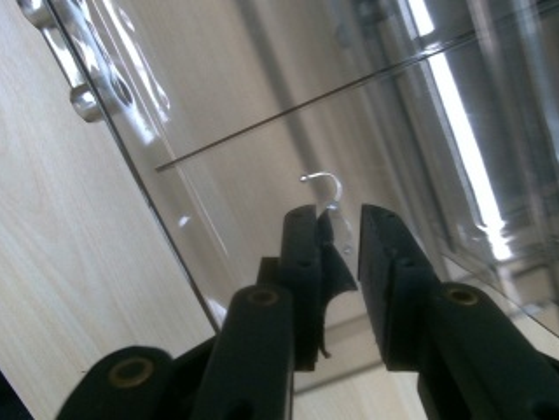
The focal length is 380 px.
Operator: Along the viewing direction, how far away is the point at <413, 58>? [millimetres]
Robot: Relative to the camera, the point at <413, 58> sits at a depth of 177 millimeters.
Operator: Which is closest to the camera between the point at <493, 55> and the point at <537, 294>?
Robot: Out of the point at <493, 55> and the point at <537, 294>, closest to the camera is the point at <493, 55>.
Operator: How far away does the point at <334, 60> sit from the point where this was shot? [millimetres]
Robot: The depth of the point at <334, 60> is 177 millimeters.
